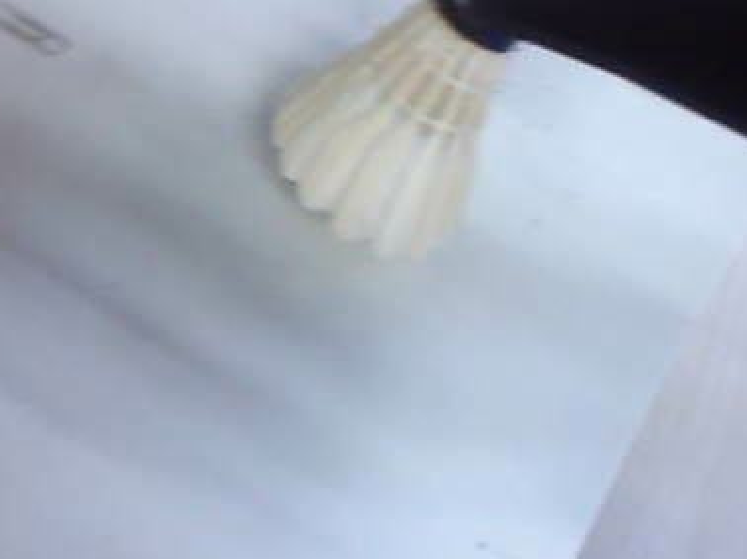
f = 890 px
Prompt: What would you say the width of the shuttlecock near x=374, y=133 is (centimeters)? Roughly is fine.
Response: about 6 centimeters

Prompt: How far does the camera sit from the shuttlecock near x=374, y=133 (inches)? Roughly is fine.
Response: about 10 inches

